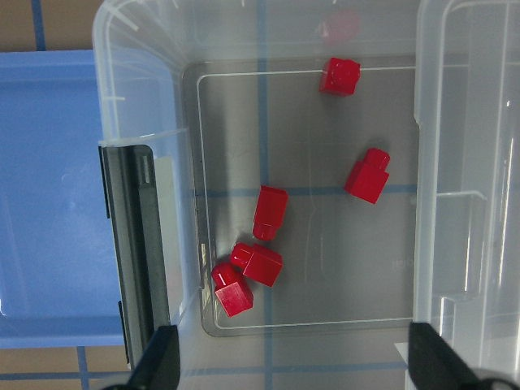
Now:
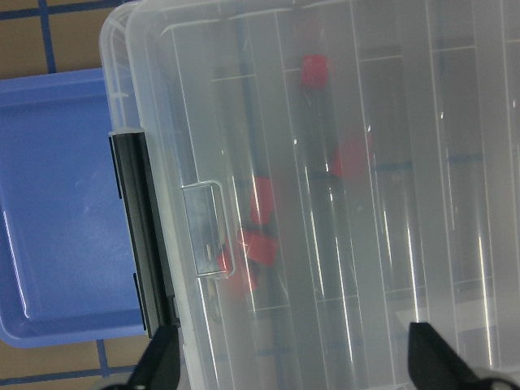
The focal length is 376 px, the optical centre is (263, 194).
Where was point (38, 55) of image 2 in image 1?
[25, 28]
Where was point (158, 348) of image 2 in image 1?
on the gripper
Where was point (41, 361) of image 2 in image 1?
[16, 361]
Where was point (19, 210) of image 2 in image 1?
out of view
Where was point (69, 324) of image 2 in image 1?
[48, 326]
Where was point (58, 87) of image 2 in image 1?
[47, 67]
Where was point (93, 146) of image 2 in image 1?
[83, 137]
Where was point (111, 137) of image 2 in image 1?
[101, 147]
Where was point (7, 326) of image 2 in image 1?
out of view
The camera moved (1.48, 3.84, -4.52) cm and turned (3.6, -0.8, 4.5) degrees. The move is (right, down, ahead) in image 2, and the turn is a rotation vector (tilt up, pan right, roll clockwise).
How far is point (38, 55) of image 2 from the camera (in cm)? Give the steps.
Same point in image 1: (25, 28)
Lens distortion: small
Without the rotation = (25, 28) rotated by (-3.6, 0.8, -4.5) degrees = (27, 75)
Disparity in y = 75 − 55 = 20 px
Pixels from centre = 75 − 194 = -119 px
Depth = (focal length × move down − pixels from centre × move ahead) / disparity = (376 × 3.84 − (-119) × (-4.52)) / 20 = (1443.84 − 537.88) / 20 = 905.96 / 20 = 45.3 cm
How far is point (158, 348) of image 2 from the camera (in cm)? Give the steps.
Same point in image 1: it moves with the camera, so can't triangulate
Estimated depth ≈ 12.6 cm
